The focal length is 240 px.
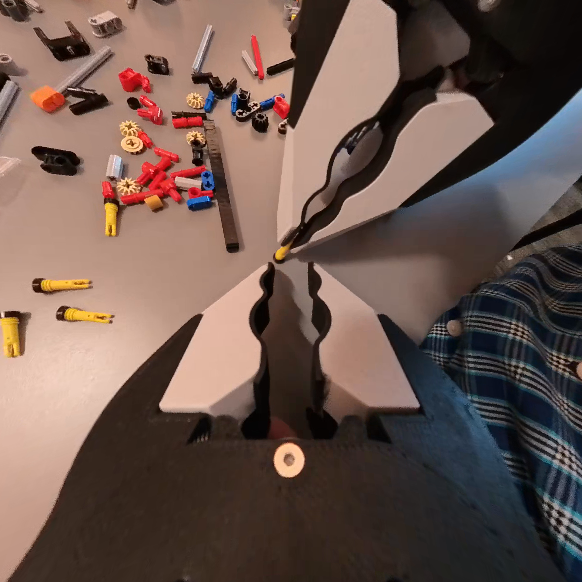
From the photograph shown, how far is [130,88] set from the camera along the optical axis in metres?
0.175

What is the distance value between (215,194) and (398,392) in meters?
0.160

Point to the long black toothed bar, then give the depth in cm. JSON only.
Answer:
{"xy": [222, 185], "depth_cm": 16.2}

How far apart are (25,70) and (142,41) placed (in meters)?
0.083

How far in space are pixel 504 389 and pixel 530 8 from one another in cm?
12.8

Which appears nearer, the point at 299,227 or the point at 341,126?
the point at 341,126

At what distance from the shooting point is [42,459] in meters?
0.111

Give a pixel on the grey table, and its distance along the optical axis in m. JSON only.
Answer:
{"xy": [124, 352], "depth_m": 0.130}

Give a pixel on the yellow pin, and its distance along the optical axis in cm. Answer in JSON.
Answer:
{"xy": [281, 253], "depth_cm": 15.5}

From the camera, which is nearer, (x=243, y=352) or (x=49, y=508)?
(x=243, y=352)

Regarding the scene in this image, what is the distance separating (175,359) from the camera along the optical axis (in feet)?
0.248

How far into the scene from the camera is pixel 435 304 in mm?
179

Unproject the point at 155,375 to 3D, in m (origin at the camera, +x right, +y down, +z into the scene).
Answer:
(-0.039, 0.024, 0.071)

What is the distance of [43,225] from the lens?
139 mm

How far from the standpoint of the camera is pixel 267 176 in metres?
0.181

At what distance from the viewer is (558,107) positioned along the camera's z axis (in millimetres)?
80

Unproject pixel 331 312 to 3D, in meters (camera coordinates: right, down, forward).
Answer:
(0.016, 0.008, 0.094)

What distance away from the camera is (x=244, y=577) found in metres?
0.036

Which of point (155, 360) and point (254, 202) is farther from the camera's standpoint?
point (254, 202)

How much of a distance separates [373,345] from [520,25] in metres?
0.099
